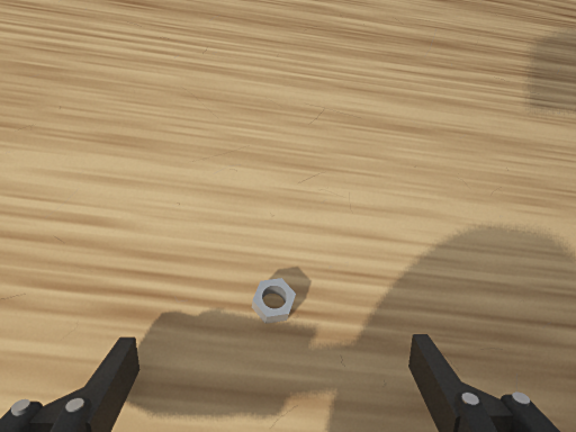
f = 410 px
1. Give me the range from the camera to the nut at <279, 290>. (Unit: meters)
0.176
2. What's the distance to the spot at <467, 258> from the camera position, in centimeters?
20.3
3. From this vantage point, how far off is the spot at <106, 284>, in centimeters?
17.4
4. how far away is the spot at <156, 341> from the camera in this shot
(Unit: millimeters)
163
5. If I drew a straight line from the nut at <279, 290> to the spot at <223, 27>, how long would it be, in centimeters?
20.2
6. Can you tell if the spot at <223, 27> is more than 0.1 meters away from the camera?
yes
